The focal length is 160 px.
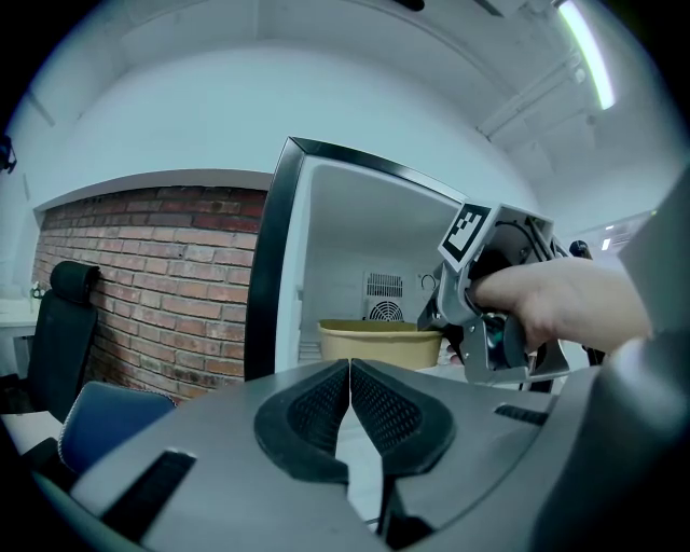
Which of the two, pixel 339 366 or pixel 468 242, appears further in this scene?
pixel 468 242

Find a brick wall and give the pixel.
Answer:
[140,270]

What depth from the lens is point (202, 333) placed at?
411 millimetres

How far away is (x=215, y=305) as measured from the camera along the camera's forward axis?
436 mm

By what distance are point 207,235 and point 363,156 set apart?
1.923ft

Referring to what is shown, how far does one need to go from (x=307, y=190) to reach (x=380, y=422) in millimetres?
168

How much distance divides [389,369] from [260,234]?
0.125 meters

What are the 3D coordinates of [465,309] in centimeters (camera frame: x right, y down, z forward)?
(9.5, 2.6, 11.4)

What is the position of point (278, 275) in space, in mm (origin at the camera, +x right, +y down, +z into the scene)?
(-46, -1, 105)

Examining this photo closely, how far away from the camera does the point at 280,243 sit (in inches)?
4.26

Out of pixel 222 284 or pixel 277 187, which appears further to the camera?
pixel 222 284

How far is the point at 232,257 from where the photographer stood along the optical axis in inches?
18.41

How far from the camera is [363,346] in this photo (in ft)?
0.524

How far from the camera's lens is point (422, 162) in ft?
1.962

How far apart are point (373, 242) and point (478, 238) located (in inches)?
7.24

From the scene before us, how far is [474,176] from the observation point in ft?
2.386

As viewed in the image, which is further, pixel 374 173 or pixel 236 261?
pixel 236 261

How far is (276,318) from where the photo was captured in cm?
10.1
